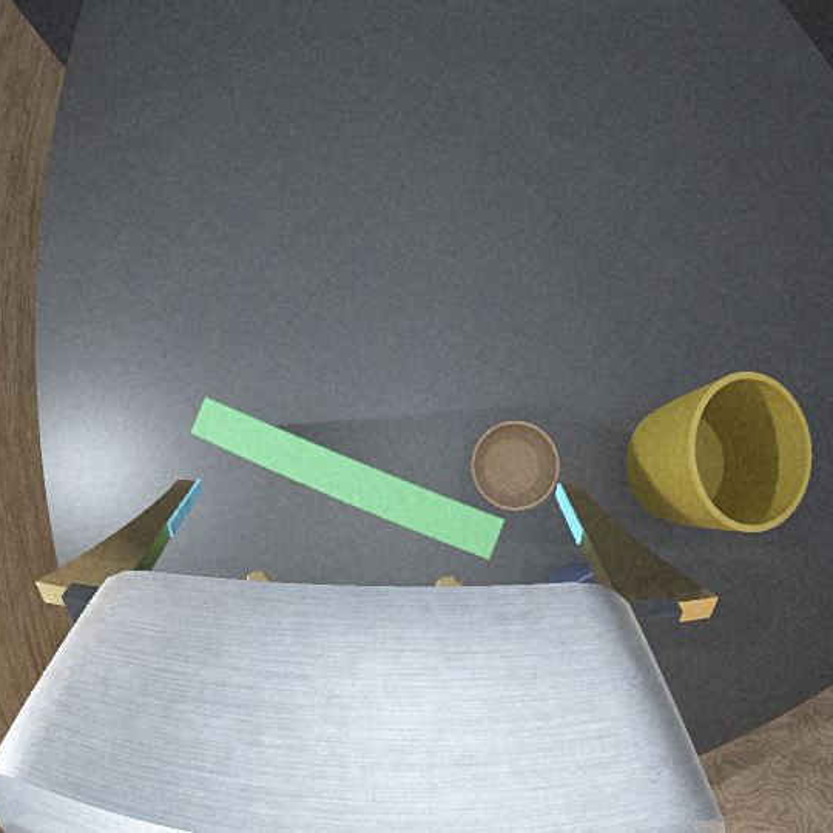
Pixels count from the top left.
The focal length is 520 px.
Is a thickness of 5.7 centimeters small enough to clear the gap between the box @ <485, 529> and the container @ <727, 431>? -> Yes
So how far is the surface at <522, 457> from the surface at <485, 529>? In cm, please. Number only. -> 14.7
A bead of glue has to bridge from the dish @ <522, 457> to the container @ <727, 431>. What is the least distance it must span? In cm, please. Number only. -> 6.4
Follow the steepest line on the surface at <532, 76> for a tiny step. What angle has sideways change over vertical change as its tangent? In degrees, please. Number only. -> 90
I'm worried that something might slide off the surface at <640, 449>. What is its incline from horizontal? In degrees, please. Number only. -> 88
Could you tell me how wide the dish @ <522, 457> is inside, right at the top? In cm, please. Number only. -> 6.4
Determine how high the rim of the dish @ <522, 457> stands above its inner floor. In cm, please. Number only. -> 2.1
